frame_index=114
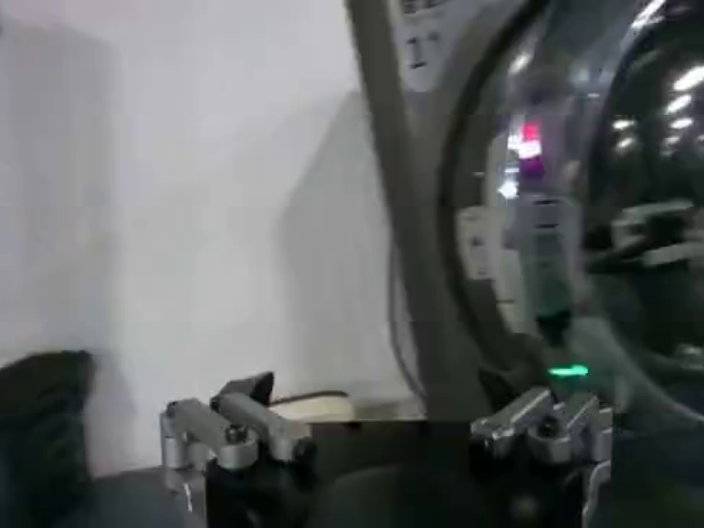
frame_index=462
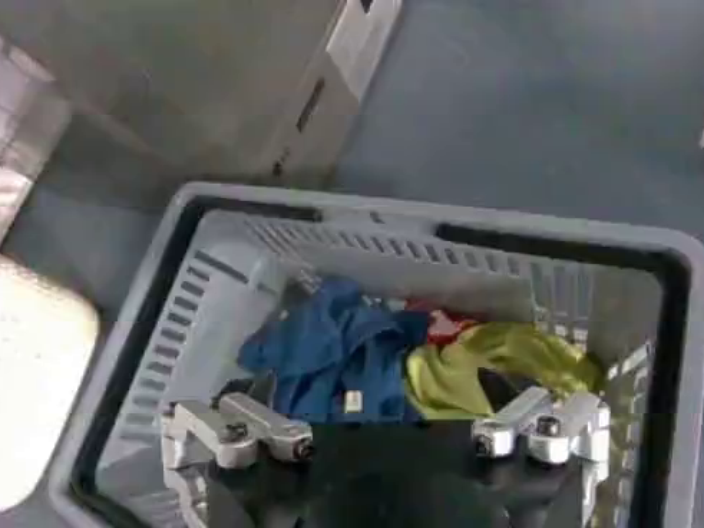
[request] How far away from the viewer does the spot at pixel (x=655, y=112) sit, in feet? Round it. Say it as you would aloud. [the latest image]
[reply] One foot.
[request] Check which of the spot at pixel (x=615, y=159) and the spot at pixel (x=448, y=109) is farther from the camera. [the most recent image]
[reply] The spot at pixel (x=448, y=109).
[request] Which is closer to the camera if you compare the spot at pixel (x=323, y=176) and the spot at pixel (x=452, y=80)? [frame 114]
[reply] The spot at pixel (x=452, y=80).
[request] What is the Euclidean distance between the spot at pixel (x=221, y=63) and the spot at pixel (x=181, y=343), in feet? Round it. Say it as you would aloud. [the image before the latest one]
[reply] Three feet.
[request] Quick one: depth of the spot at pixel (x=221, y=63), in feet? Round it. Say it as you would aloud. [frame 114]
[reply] Four feet.
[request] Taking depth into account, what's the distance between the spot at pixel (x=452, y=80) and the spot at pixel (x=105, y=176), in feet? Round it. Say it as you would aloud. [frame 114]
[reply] Four feet.
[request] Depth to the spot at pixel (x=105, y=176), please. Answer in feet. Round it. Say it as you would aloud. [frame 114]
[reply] Five feet.
